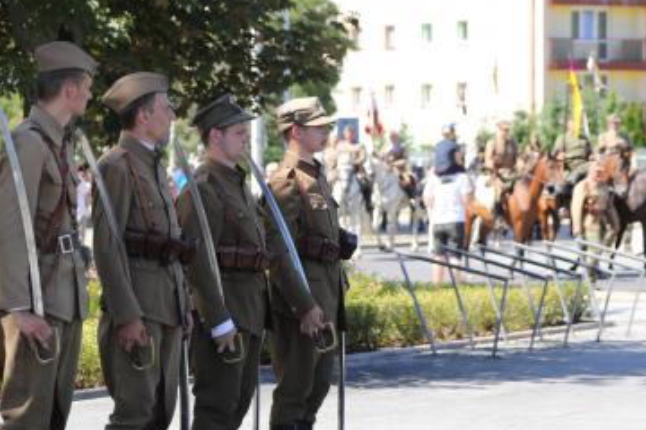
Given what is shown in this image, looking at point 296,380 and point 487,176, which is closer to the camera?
point 296,380

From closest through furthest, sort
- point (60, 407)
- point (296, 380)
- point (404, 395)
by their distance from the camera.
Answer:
1. point (60, 407)
2. point (296, 380)
3. point (404, 395)

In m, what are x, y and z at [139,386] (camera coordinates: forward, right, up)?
(9.49, -0.76, -0.71)

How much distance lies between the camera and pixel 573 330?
2315cm

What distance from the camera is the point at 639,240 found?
44803 millimetres

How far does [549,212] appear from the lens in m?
38.1

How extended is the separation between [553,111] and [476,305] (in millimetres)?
51788

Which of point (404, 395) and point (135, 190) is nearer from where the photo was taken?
point (135, 190)

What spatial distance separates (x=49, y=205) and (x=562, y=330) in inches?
560

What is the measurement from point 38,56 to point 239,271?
5.37 feet

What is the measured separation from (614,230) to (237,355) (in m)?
24.1

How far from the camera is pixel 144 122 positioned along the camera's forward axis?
970cm

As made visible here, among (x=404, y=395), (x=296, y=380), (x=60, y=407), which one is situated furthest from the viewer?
(x=404, y=395)

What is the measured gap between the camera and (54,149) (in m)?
9.14

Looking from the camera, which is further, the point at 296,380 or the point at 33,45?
the point at 33,45

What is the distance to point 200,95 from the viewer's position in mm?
19449

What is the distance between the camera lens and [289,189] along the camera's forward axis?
11.0m

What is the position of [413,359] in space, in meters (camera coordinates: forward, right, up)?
(19.76, 0.78, -1.24)

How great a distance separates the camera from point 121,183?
955cm

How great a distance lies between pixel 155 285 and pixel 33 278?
2.67 feet

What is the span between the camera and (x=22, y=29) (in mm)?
17538

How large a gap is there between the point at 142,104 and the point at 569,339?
43.0 feet

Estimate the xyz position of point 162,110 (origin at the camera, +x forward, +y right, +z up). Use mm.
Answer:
(9705, -675, 441)
